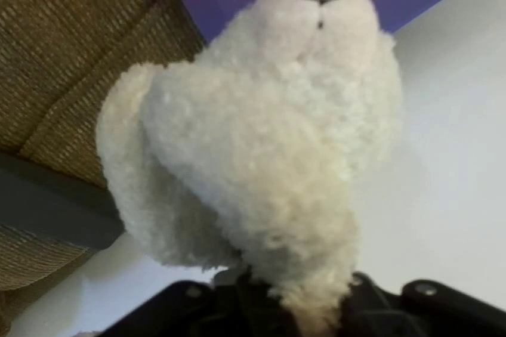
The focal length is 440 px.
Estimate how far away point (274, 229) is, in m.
0.11
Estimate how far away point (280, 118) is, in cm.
10.8
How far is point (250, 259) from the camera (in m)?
0.12
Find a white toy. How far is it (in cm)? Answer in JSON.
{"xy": [242, 133], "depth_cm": 10.7}
